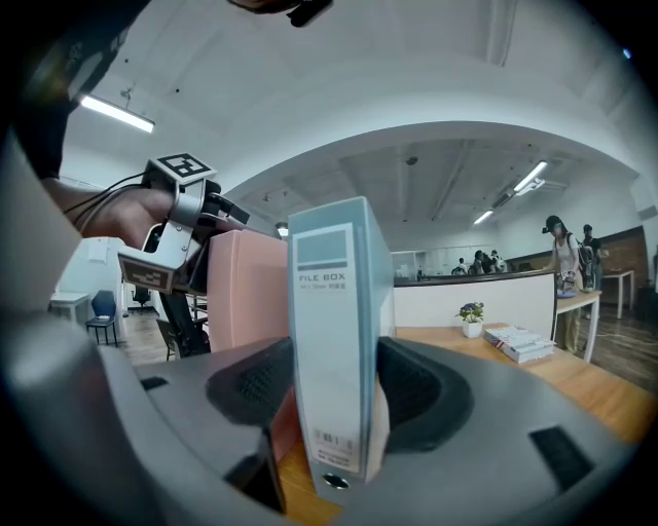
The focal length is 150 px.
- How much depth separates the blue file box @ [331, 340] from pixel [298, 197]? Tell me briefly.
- That's about 3982 millimeters.
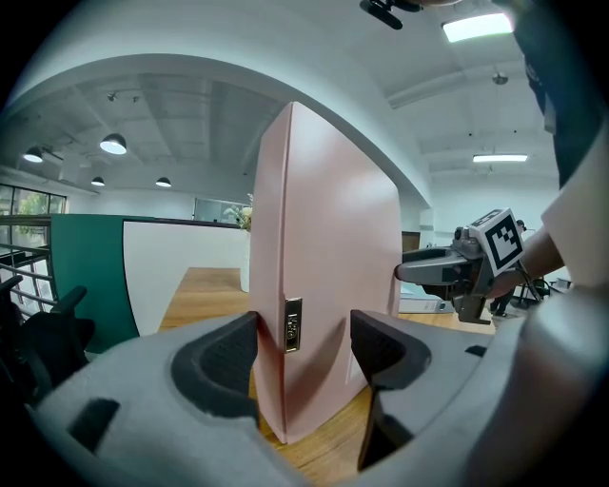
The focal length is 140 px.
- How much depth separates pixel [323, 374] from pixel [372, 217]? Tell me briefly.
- That's about 38 millimeters.
